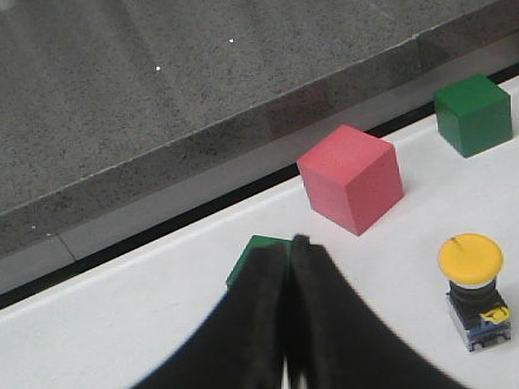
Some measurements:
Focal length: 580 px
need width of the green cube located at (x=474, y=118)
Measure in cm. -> 7 centimeters
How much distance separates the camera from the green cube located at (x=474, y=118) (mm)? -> 507 millimeters
